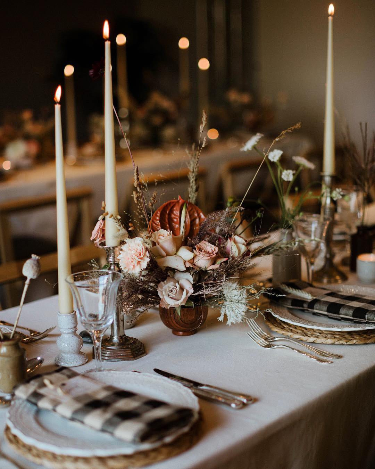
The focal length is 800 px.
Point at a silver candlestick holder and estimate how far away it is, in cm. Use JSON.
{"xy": [117, 333], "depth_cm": 126.1}
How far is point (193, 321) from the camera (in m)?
1.32
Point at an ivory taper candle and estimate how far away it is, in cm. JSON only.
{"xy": [62, 216], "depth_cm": 120.1}
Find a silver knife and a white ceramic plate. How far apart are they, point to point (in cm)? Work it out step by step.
Silver knife: pixel (206, 387), depth ≈ 113.3 cm
White ceramic plate: pixel (89, 438), depth ≈ 99.1 cm
Difference across the image ≈ 15.2 cm
Depth difference = 113.3 - 99.1 = 14.2 cm
Total distance = √(difference across the image² + depth difference²) = √(15.2² + 14.2²) = 20.8 cm
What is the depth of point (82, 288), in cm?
112.9
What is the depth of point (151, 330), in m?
1.37
